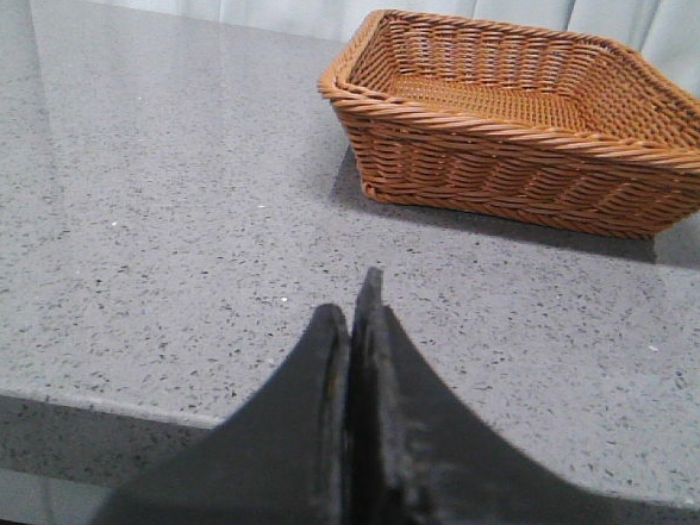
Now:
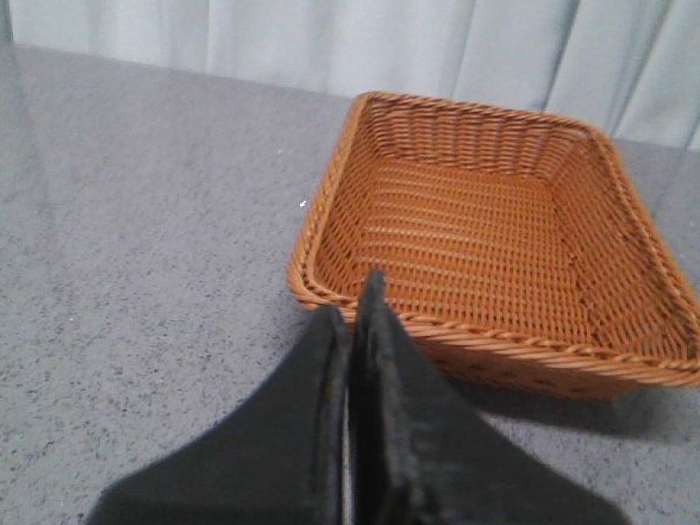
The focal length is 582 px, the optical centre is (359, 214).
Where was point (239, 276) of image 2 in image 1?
[261, 142]
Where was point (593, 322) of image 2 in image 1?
hidden
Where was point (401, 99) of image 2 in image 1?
[419, 16]
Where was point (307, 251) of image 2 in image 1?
[338, 74]
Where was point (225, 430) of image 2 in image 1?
on the gripper
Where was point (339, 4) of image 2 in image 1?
out of view
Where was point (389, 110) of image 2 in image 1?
[408, 27]
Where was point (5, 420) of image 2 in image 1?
[16, 217]
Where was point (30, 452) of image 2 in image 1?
[43, 239]
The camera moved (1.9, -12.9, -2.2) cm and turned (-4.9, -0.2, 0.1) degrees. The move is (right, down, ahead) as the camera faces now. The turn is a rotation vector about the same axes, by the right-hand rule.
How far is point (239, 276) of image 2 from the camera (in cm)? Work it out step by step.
Match in image 1: (261, 142)
Lens distortion: small
With the camera's turn undone = (261, 142) rotated by (4.9, 0.2, -0.1) degrees = (262, 91)
Disparity in y = 91 - 276 = -185 px
Pixels from centre = 91 - 214 = -123 px
Depth = (focal length · move down - pixels from centre · move ahead) / disparity = (582 · (-12.9) - (-123) · (-2.2)) / (-185) = (-7507.8 - 270.6) / (-185) = -7778.4 / (-185) = 42.0 cm
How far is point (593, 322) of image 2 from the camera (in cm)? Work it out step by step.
Match in image 1: hidden, so can't triangulate
Estimated depth ≈ 40.9 cm
